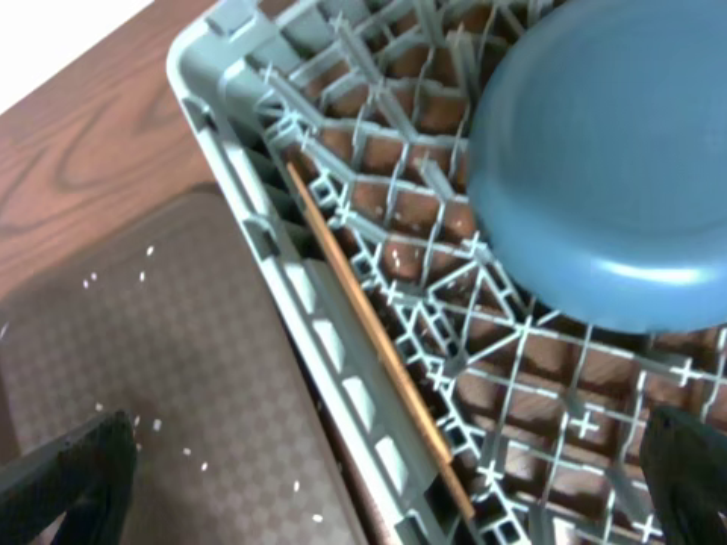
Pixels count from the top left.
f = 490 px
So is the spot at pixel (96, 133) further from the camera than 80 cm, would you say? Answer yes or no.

no

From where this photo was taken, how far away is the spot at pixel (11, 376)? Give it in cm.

46.6 cm

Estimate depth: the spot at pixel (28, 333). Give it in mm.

465 mm

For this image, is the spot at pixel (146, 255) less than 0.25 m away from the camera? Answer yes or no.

no

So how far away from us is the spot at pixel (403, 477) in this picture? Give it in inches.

10.8 in

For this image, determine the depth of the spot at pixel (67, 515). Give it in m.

0.072 m

